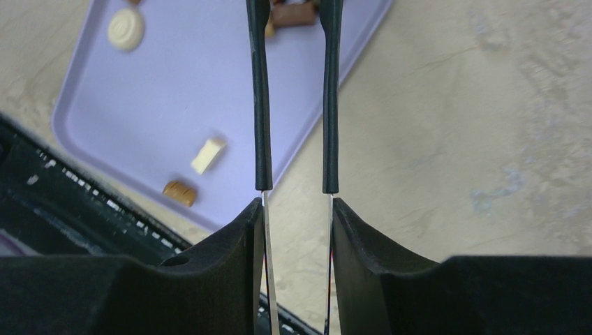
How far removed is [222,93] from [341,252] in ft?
0.760

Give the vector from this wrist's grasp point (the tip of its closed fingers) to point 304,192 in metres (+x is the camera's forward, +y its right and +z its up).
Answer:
(0.173, 0.004, -0.006)

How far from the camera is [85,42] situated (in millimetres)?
274

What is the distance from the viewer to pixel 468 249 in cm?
33.8

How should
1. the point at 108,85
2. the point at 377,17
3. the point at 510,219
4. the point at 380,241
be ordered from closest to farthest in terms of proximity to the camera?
the point at 380,241 → the point at 377,17 → the point at 108,85 → the point at 510,219

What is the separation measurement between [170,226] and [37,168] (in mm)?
150

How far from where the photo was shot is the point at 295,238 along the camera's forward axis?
340 mm

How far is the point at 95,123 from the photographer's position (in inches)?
11.88

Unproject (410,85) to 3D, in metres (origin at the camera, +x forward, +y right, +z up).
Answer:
(0.286, 0.102, 0.082)

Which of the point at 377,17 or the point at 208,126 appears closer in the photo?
the point at 377,17

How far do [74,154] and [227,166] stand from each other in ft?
0.509

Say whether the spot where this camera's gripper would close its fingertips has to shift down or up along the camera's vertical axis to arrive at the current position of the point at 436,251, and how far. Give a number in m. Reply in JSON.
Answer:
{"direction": "down", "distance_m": 0.074}

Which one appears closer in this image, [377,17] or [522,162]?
[377,17]

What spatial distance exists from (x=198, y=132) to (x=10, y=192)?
222 millimetres

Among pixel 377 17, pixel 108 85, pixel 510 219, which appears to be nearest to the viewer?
pixel 377 17

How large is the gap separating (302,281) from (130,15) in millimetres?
321

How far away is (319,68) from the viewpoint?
0.280 metres

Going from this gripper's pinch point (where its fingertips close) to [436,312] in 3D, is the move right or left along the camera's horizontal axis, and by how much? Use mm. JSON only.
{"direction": "right", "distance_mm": 19}

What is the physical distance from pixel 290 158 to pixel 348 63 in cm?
10.3

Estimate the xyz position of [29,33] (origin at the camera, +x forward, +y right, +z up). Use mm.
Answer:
(281, -254, 130)

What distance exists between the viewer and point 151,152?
0.310 metres

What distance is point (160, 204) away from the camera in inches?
12.54

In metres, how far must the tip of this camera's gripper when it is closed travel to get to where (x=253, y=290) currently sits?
0.058

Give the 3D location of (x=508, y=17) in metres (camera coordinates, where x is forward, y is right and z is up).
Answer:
(0.265, 0.183, 0.138)

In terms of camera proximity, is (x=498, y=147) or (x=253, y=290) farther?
(x=498, y=147)

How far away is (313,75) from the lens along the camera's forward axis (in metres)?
0.282

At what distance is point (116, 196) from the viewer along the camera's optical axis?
0.330 m
